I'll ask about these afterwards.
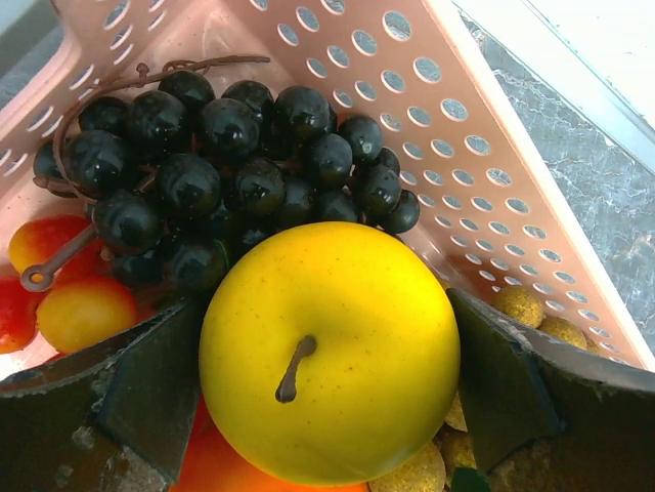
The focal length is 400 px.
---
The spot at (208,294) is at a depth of 12.6cm.
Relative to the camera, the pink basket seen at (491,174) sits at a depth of 13.6cm.
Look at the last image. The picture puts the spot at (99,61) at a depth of 10.5cm.
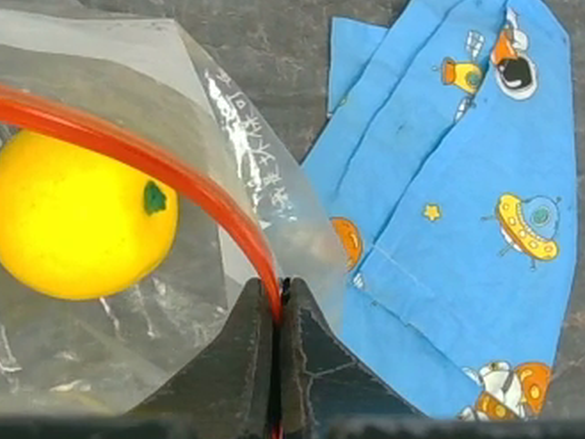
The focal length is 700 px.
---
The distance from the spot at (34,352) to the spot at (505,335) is 29.3cm.
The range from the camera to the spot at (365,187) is 42.6cm.
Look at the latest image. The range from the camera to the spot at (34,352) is 34.3cm.
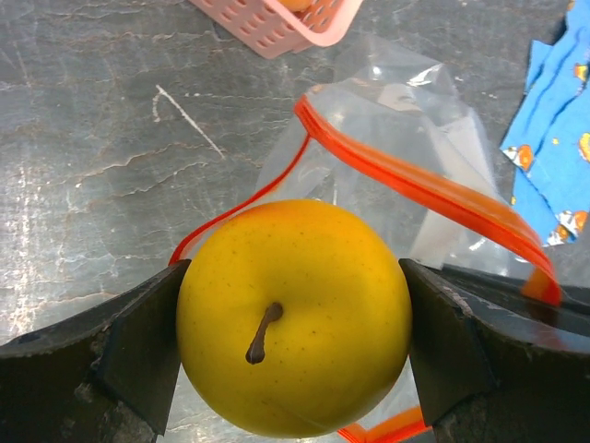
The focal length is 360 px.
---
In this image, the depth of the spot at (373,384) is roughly 9.8cm.
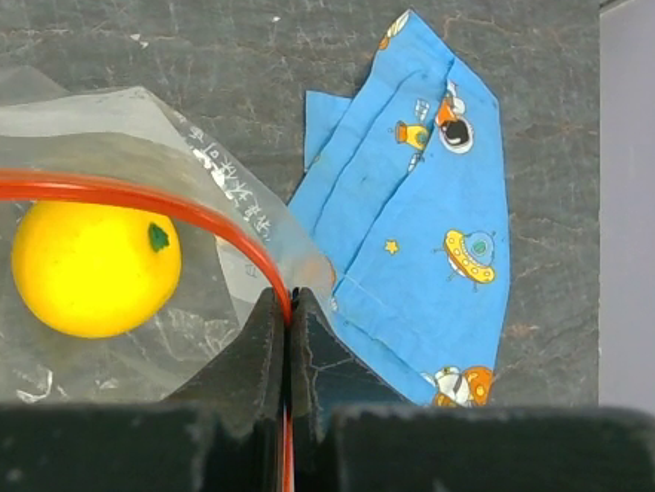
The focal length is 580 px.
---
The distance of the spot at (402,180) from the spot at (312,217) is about 8.4cm.
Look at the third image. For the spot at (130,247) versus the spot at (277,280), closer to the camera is the spot at (277,280).
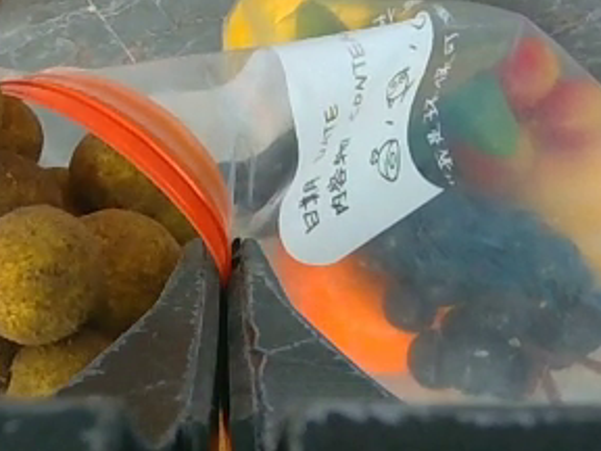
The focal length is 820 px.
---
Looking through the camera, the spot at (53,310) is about 12.3cm away.
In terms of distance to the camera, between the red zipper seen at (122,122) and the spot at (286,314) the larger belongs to the red zipper seen at (122,122).
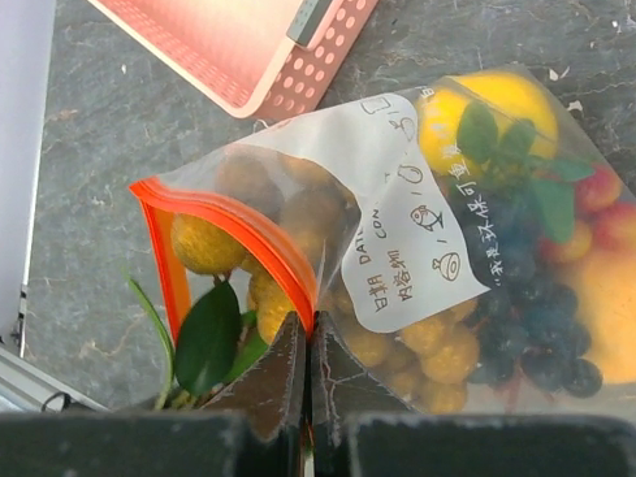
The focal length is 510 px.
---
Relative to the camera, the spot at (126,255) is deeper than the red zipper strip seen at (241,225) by 39.7cm.
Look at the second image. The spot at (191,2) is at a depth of 39.0cm.
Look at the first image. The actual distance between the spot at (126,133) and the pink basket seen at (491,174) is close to 11.7cm.
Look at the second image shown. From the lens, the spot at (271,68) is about 40.9cm away.
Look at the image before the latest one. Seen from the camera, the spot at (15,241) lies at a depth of 12.2cm.
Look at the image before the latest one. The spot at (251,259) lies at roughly 13.1cm from the camera.
